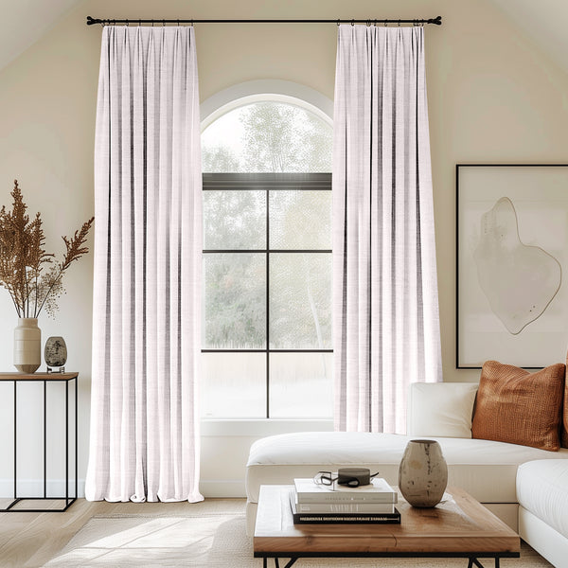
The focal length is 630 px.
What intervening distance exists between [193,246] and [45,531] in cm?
172

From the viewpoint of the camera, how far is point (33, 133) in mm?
3902

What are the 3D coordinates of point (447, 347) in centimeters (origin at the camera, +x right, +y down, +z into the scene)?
(101, 39, 389)

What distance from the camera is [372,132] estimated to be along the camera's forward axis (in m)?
3.83

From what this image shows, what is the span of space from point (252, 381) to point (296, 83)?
74.2 inches

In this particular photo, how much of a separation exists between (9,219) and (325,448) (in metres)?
2.21

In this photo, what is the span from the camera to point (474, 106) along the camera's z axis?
3.92m

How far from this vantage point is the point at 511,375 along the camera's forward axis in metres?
3.29

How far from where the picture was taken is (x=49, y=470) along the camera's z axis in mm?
3869

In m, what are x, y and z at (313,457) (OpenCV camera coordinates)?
(0.14, 0.80, 2.93)

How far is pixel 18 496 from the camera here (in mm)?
3836

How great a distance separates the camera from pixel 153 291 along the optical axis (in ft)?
12.4

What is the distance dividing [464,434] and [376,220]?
4.34 feet

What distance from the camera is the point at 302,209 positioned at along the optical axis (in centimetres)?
405

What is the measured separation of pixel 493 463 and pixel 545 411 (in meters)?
0.42

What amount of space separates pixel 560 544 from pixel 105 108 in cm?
327

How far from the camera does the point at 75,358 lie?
3895 mm

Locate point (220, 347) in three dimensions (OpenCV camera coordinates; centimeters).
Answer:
(-41, 41, 402)

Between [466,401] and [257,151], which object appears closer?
[466,401]
